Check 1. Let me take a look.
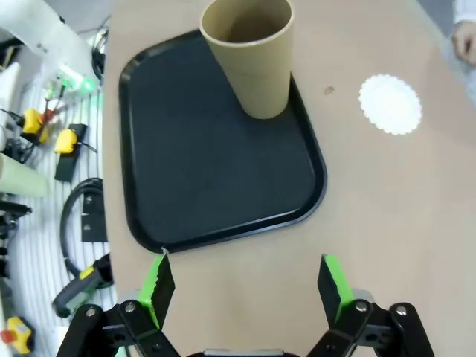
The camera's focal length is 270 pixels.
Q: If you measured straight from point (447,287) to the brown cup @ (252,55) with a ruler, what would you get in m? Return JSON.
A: {"value_m": 0.353}
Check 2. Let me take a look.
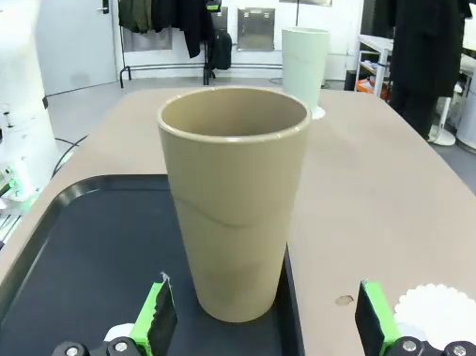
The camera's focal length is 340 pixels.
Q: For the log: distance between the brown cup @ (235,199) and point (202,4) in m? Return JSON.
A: {"value_m": 3.514}
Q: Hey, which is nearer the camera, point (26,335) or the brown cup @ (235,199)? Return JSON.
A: {"value": "brown cup @ (235,199)"}
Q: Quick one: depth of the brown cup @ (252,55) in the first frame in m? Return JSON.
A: {"value_m": 0.209}
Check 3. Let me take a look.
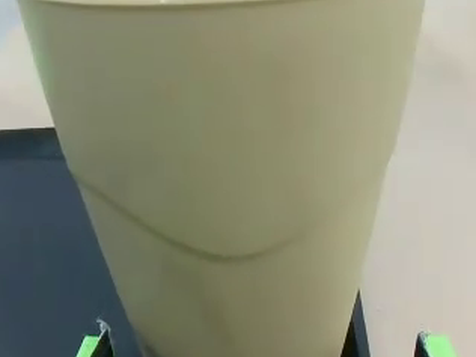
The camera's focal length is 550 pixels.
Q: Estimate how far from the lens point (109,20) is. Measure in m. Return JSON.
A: {"value_m": 0.077}
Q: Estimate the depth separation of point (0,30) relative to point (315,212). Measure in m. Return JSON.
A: {"value_m": 2.905}
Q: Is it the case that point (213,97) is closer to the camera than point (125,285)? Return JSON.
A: {"value": true}
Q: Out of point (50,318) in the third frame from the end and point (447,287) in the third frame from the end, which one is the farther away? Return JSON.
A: {"value": "point (50,318) in the third frame from the end"}
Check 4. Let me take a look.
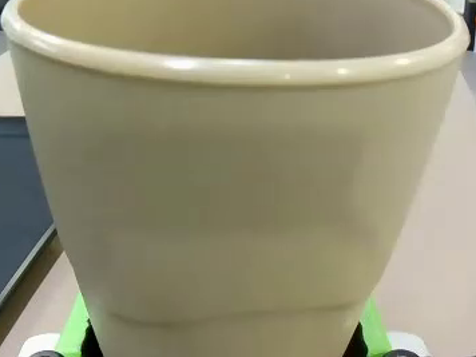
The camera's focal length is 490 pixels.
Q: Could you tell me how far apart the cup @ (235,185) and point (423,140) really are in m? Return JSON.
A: {"value_m": 0.029}
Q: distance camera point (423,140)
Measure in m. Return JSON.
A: {"value_m": 0.067}
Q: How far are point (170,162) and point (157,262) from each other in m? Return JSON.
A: {"value_m": 0.019}
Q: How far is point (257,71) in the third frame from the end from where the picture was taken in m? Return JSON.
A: {"value_m": 3.827}
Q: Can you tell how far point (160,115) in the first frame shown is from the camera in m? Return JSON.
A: {"value_m": 0.382}
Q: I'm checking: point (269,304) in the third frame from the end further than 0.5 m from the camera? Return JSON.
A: {"value": false}
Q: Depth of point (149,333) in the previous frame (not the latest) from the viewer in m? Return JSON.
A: {"value_m": 0.140}
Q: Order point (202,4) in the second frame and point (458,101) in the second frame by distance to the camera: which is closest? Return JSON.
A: {"value": "point (458,101) in the second frame"}
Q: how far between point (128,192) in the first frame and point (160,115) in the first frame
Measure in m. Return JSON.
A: {"value_m": 0.123}
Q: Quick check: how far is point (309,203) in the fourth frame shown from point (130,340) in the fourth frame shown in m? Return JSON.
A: {"value_m": 0.048}
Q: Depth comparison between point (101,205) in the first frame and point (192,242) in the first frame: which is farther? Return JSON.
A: {"value": "point (101,205) in the first frame"}
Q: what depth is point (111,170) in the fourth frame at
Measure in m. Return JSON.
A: {"value_m": 0.061}
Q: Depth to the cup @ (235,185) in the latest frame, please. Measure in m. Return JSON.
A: {"value_m": 0.060}
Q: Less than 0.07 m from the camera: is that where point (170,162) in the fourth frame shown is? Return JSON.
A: {"value": true}
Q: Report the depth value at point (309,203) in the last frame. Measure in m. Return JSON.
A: {"value_m": 0.063}
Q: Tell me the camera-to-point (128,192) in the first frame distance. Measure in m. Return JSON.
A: {"value_m": 0.351}
